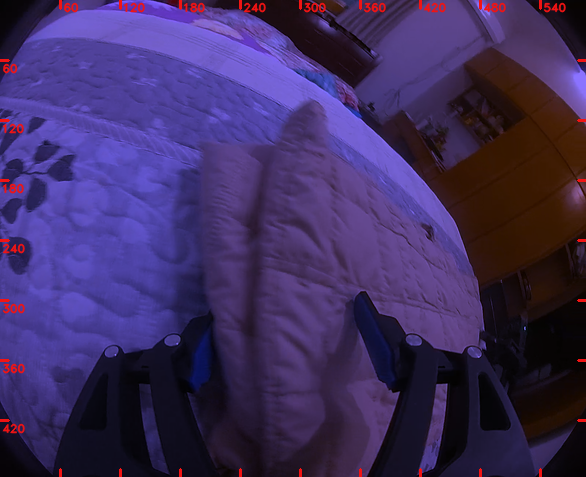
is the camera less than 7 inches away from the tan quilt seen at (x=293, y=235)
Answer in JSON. {"result": true}
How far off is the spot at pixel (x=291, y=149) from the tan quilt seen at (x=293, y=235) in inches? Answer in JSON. {"result_in": 2.3}
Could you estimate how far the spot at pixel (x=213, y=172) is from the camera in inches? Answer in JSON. {"result_in": 4.6}
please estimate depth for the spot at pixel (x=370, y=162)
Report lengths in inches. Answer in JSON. {"result_in": 13.6}
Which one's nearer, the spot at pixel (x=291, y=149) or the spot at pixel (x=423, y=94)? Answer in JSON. {"result": "spot at pixel (x=291, y=149)"}
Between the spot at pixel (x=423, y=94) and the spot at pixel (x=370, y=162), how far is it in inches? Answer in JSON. {"result_in": 118.4}
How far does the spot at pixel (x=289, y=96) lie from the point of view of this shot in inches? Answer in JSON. {"result_in": 11.4}
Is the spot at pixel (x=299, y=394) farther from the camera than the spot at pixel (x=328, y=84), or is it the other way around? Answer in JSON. {"result": "spot at pixel (x=328, y=84)"}
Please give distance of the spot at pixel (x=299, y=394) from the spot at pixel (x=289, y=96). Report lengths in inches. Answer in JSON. {"result_in": 13.9}
